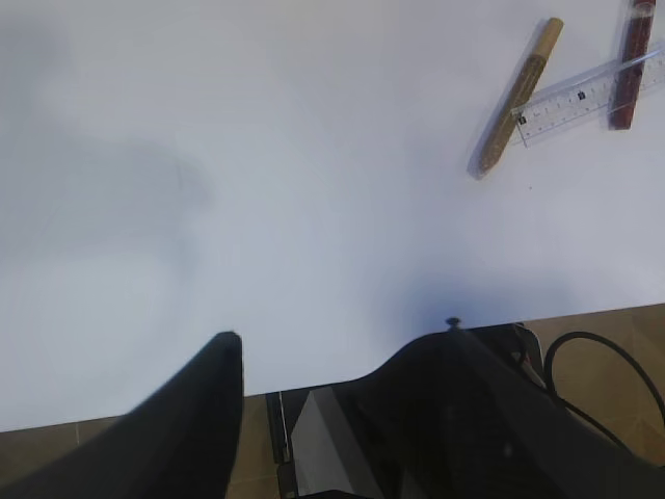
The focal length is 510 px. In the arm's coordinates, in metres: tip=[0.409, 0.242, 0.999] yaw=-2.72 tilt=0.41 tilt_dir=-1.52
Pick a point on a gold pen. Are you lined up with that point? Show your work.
Gold pen: pixel (534, 67)
Spot straight below the gripper: (283, 284)
Offset right in the image ≈ 0.178 m
Offset up in the image ≈ 0.157 m
Image right, in the arm's axes = (cos(yaw), sin(yaw)) = (cos(-2.72), sin(-2.72)) = (-0.912, -0.409)
Image up, in the arm's axes = (-sin(yaw), cos(yaw)) = (0.409, -0.912)
Move = offset right * image right + offset up * image up = 0.178 * (-0.912, -0.409) + 0.157 * (0.409, -0.912) = (-0.098, -0.216) m
New position = tip + move = (0.409, 0.242) + (-0.098, -0.216) = (0.311, 0.026) m
Distance to move = sqrt((-0.098)^2 + (-0.216)^2) = 0.237 m
Lined up (within 0.02 m)? 0.237 >= 0.02, so no
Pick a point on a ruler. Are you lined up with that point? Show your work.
Ruler: pixel (559, 106)
Spot straight below the gripper: (283, 284)
Offset right in the image ≈ 0.204 m
Offset up in the image ≈ 0.131 m
Image right, in the arm's axes = (cos(yaw), sin(yaw)) = (cos(-2.72), sin(-2.72)) = (-0.912, -0.409)
Image up, in the arm's axes = (-sin(yaw), cos(yaw)) = (0.409, -0.912)
Move = offset right * image right + offset up * image up = 0.204 * (-0.912, -0.409) + 0.131 * (0.409, -0.912) = (-0.132, -0.203) m
New position = tip + move = (0.409, 0.242) + (-0.132, -0.203) = (0.277, 0.039) m
Distance to move = sqrt((-0.132)^2 + (-0.203)^2) = 0.242 m
Lined up (within 0.02 m)? 0.242 >= 0.02, so no
